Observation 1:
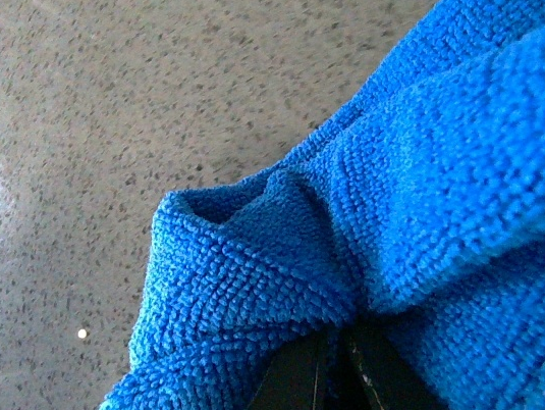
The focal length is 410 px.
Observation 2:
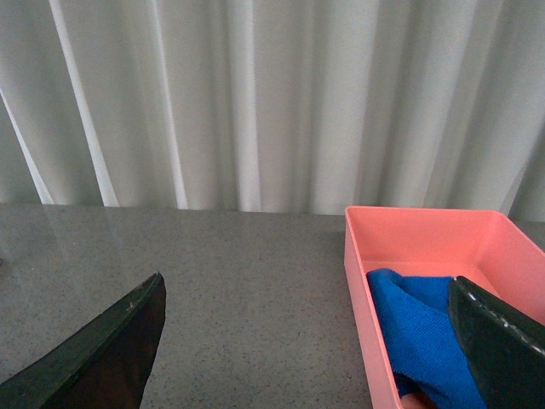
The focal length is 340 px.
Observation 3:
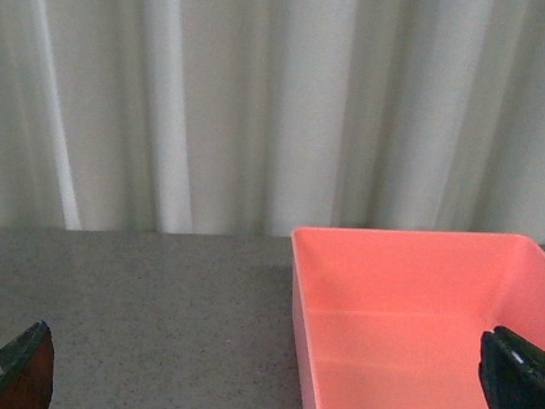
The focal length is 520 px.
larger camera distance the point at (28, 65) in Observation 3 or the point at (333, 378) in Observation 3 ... The point at (28, 65) in Observation 3.
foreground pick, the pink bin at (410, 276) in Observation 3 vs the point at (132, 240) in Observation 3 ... The pink bin at (410, 276) in Observation 3.
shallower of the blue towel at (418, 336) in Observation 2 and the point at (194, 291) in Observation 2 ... The blue towel at (418, 336) in Observation 2.
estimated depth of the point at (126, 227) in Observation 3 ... 75 centimeters.
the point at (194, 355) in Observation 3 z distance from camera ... 50 centimeters.
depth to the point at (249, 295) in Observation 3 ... 59 centimeters.
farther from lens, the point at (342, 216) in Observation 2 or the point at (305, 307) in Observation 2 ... The point at (342, 216) in Observation 2.
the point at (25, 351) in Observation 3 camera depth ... 8 centimeters.
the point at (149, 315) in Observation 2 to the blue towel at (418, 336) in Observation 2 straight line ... 32 centimeters.
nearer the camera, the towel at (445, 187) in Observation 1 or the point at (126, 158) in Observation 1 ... The towel at (445, 187) in Observation 1.
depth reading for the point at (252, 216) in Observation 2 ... 70 centimeters.
